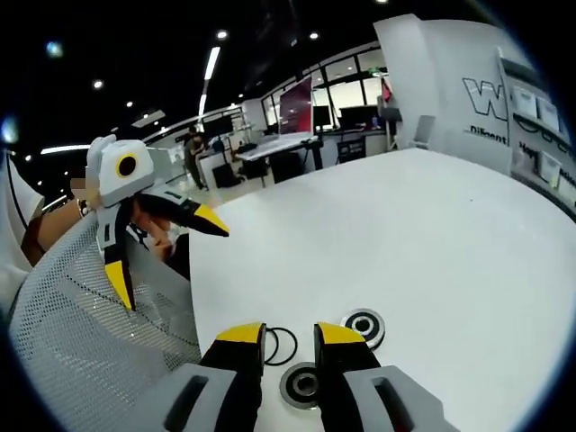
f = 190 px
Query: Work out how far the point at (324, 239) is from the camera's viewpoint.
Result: approximately 296 millimetres
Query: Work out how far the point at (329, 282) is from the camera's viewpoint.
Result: approximately 221 millimetres
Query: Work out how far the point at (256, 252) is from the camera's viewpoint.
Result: approximately 299 millimetres
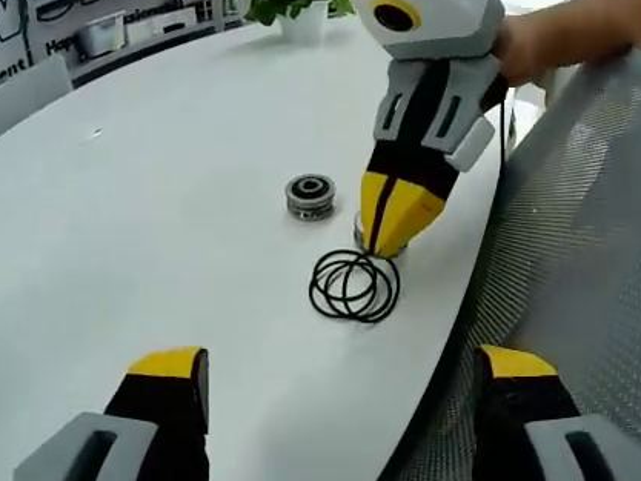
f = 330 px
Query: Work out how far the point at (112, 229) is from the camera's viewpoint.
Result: approximately 272 millimetres
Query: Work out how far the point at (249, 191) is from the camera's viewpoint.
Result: approximately 303 millimetres
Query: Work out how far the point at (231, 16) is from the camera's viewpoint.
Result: approximately 2184 millimetres
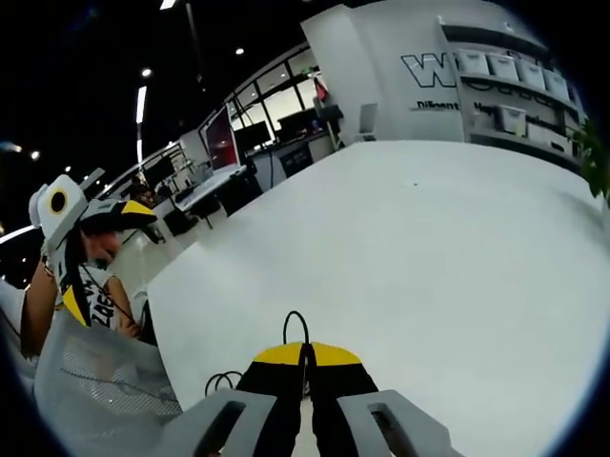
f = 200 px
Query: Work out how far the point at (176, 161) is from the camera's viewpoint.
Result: approximately 4064 millimetres
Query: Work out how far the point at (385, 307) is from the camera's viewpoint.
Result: approximately 203 millimetres
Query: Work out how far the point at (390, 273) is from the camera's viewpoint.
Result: approximately 238 millimetres
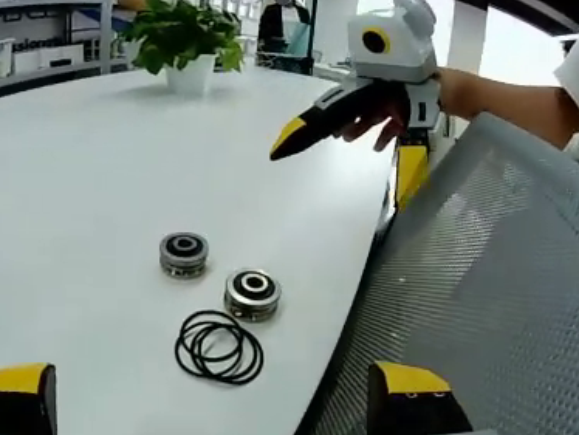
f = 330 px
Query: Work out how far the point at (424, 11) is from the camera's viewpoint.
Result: approximately 228 millimetres
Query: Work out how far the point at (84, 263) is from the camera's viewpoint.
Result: approximately 238 millimetres
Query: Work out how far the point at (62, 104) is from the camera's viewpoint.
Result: approximately 666 millimetres
